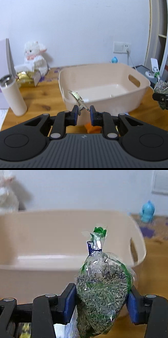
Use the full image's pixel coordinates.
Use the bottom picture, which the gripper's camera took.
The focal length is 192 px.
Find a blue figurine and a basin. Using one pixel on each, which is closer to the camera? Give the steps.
Blue figurine: pixel (147, 212), depth ≈ 63.1 cm
Basin: pixel (51, 213), depth ≈ 40.3 cm
Comparison: 40.3 < 63.1
Closer: basin
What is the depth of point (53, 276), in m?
0.227
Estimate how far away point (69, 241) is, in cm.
43.1
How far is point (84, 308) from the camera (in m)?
0.122
